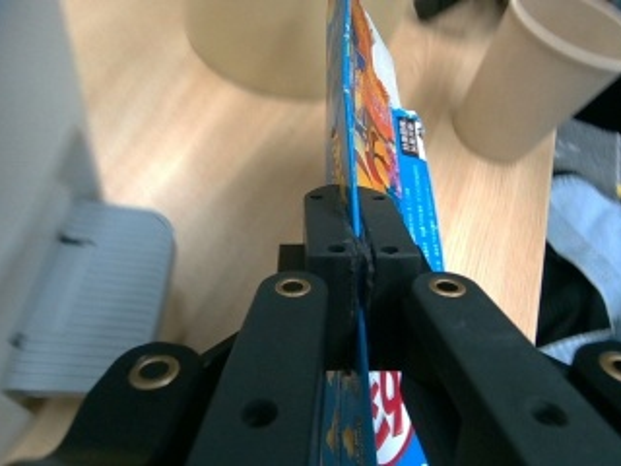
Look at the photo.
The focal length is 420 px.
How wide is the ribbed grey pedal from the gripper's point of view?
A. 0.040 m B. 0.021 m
A
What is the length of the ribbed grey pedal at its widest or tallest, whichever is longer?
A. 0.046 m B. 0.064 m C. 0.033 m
B
